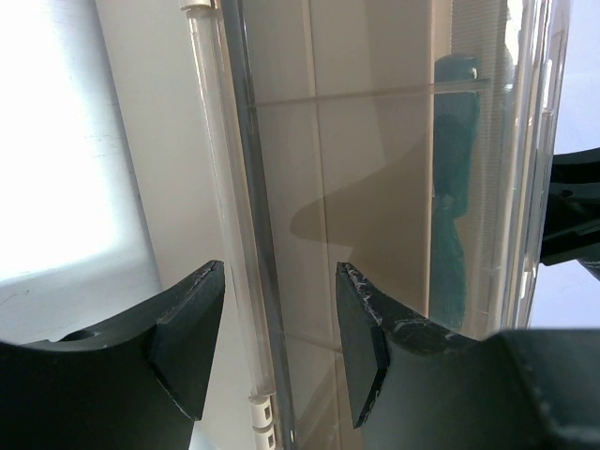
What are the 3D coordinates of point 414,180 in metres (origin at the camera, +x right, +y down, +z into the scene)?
(0.044, -0.017, 0.132)

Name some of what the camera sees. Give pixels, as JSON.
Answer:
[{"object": "clear rod", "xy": [229, 234]}]

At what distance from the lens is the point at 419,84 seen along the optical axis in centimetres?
12.1

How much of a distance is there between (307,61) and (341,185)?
0.153 ft

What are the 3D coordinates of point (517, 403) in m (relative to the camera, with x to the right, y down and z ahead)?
(0.021, 0.017, 0.034)

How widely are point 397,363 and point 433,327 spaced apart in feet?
0.08

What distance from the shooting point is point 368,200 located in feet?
0.46

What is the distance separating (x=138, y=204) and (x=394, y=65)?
7.38 inches

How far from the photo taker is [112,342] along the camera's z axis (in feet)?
0.22

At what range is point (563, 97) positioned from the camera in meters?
0.62

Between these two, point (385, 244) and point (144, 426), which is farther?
point (385, 244)

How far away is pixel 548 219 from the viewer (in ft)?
0.92

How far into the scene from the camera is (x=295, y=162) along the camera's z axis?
14.8 cm

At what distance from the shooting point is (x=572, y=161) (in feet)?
0.95

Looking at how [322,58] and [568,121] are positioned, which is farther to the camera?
[568,121]

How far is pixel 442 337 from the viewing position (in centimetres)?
7.4

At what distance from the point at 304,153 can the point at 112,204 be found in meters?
0.15

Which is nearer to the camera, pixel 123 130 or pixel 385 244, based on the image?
pixel 385 244
